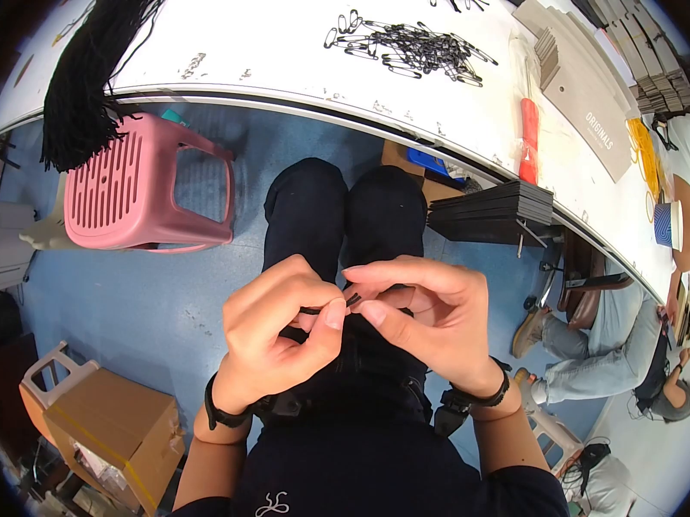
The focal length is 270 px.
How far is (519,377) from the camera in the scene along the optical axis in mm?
761

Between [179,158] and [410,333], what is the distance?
0.96 meters

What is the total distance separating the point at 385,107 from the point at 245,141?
0.83 m

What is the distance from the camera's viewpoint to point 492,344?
1.02 m

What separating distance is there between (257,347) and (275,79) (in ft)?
0.46

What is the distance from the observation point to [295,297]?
0.422 feet

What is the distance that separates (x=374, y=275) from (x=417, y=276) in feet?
0.08

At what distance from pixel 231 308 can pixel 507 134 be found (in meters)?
0.19

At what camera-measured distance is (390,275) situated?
14.7 cm

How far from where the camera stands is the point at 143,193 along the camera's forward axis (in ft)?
1.18

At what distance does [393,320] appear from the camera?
0.15m

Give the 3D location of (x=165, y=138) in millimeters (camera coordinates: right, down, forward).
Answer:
(-352, -240, 395)

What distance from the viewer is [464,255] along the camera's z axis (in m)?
0.93

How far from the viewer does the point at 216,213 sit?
2.611 ft

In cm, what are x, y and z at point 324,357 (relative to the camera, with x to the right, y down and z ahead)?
(-1.1, 5.2, 13.3)

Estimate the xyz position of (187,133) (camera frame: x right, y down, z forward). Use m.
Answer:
(-0.363, -0.292, 0.484)

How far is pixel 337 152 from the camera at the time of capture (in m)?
0.85
